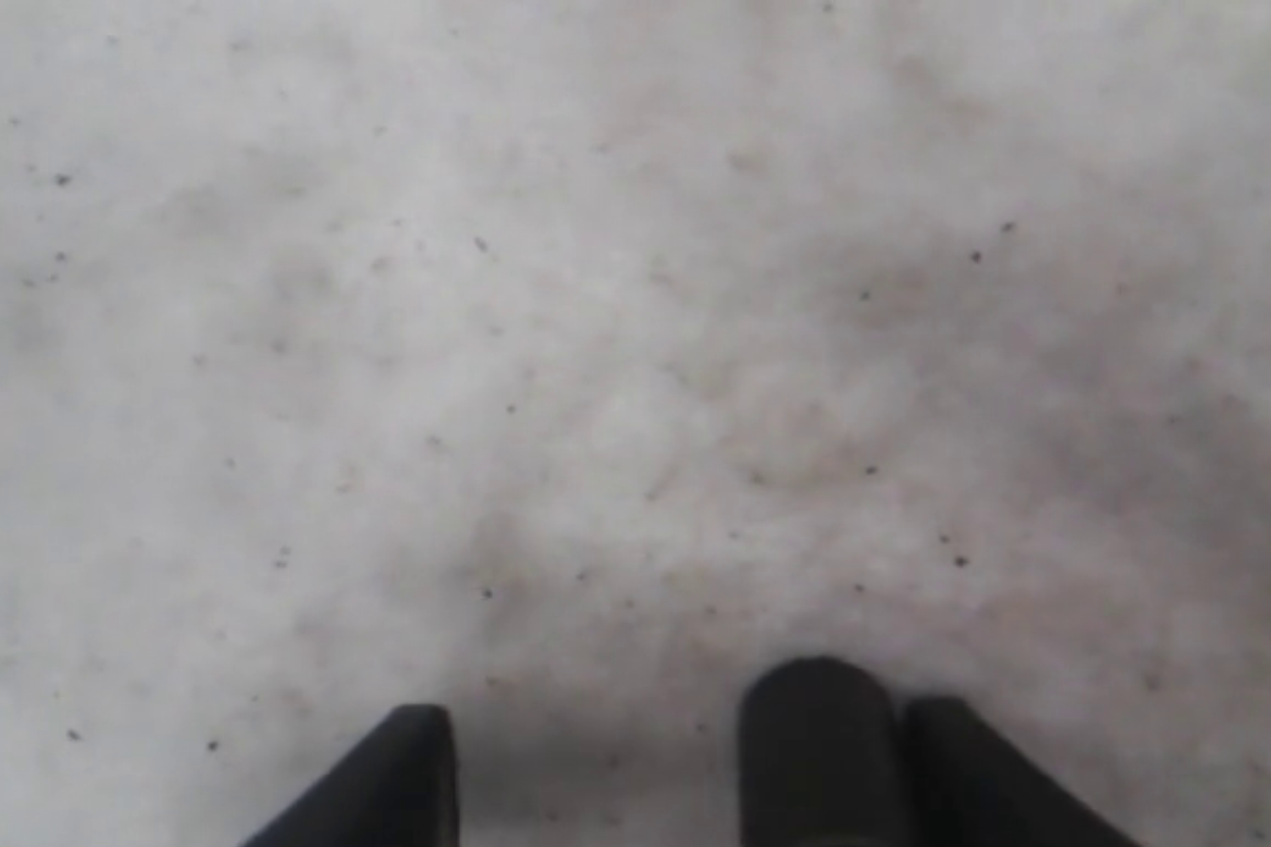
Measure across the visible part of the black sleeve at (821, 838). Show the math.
True size ≈ 1.5 cm
Endpoints: (742, 842), (913, 835)
Size in pixels = √((913 − 742)² + (842 − 835)²) = 171 px
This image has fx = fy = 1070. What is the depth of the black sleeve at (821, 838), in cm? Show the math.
Distance from the camera = focal length × true size / size in pixels = 1070 × 1.5 / 171 = 9.4 cm
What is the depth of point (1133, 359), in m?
0.10
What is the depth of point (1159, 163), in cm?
10.1
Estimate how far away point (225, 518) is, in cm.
11.8
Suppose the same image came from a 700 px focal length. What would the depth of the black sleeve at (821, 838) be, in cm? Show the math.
Distance from the camera = focal length × true size / size in pixels = 700 × 1.5 / 171 = 6.1 cm
